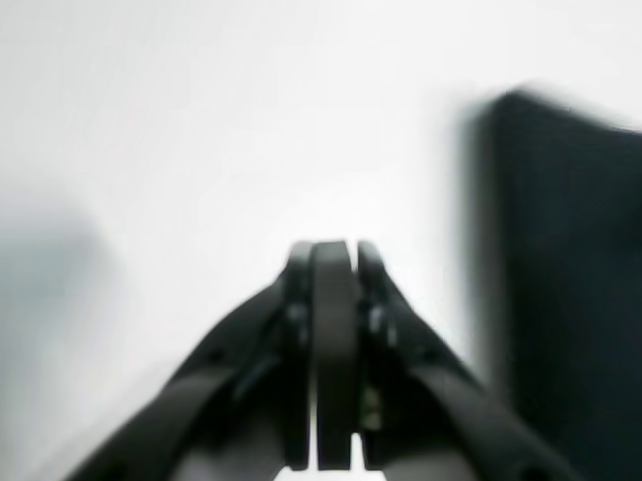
Could you figure out which of point x=431, y=364 and point x=429, y=3 is farther away? Answer: Point x=429, y=3
Checking: how far is point x=453, y=318 from my camera right now? Answer: About 207 millimeters
Of point x=351, y=43 and point x=28, y=111, is the latter farther from the camera? Yes or no? Answer: No
Where along the depth axis is point x=108, y=136, counting from the camera? Answer: About 192 millimeters
Give the depth of point x=310, y=189 relative to the camera. Answer: About 206 millimeters
